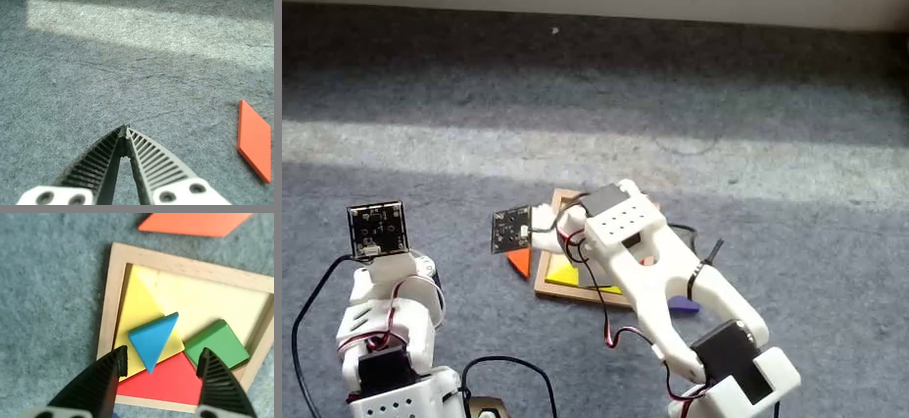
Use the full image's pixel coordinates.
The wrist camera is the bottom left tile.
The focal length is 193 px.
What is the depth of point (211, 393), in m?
0.08
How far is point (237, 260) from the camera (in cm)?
12.1
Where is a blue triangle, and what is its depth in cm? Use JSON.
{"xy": [153, 337], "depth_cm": 11.8}
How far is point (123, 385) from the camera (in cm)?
14.6
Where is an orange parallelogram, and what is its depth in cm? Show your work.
Location: (196, 223)
Opposite edges: (139, 225), (239, 225)
Size in the image = 239 - 139 = 100 px
Physical size ~ 5.4 cm
Depth = focal length * physical size / size in the image = 193 * 5.4 / 100 = 10.4 cm
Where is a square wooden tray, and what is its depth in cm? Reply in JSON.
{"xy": [114, 303], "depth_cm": 12.2}
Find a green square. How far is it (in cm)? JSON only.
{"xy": [217, 343], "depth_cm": 13.2}
